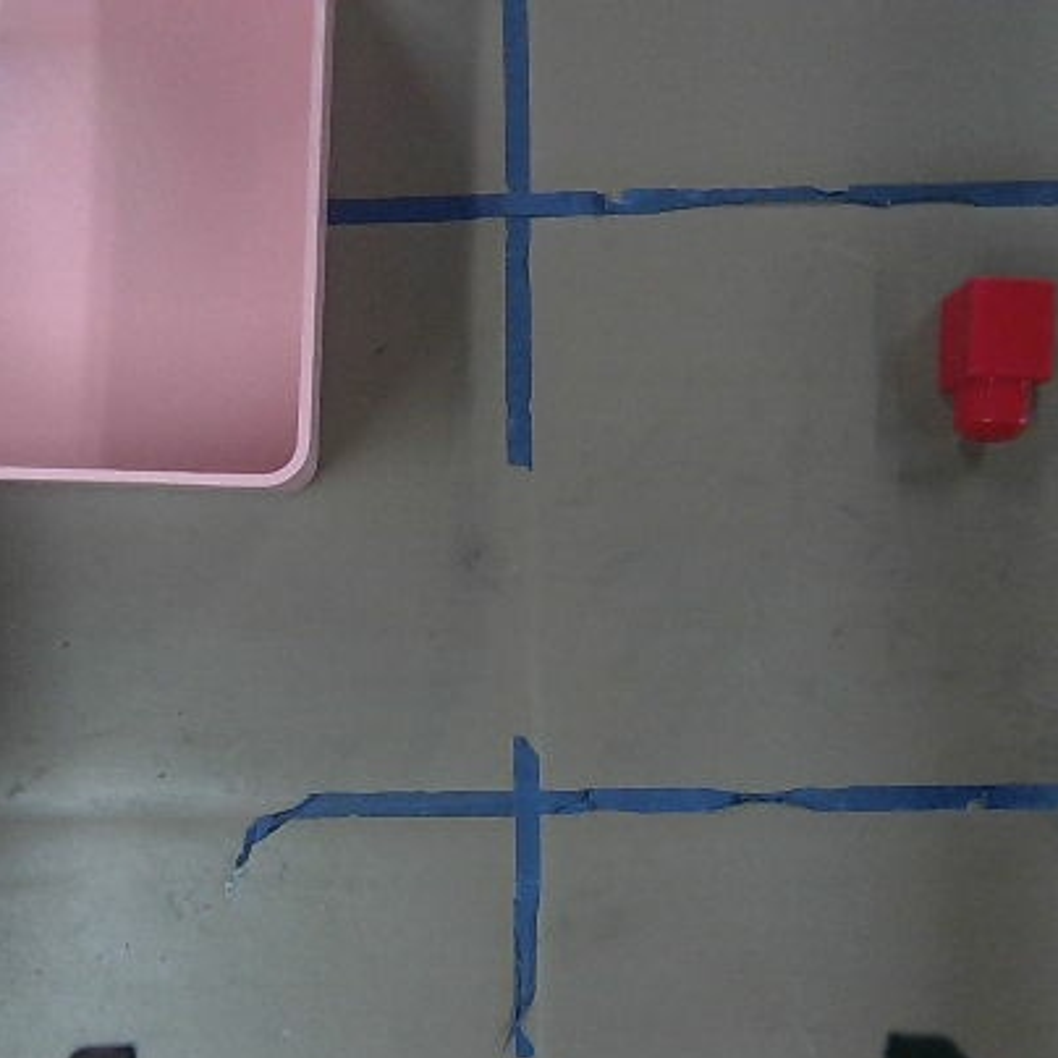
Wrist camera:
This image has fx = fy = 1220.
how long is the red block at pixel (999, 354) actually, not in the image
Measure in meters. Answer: About 0.060 m.
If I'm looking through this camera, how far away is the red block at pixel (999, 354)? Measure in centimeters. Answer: About 45.0 cm.
